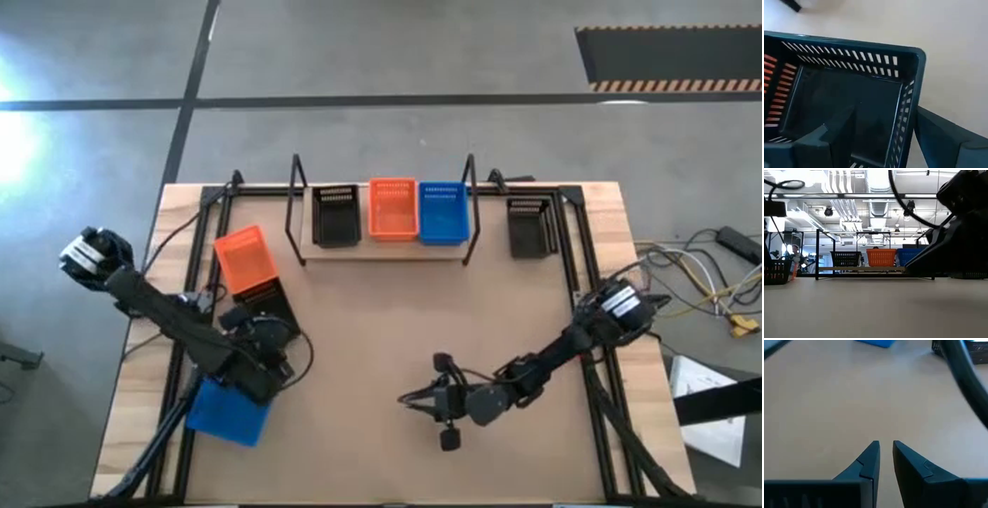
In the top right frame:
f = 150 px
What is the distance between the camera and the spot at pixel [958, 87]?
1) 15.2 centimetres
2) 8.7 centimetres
1)
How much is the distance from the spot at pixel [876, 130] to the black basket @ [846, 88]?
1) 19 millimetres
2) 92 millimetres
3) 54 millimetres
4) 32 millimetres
3)
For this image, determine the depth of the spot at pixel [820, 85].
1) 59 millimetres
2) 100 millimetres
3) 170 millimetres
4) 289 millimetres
3)
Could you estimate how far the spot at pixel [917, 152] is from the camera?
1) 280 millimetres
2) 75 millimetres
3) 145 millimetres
3)
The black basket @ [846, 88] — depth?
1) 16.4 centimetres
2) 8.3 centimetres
1)
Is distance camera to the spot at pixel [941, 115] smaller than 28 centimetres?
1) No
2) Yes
2)
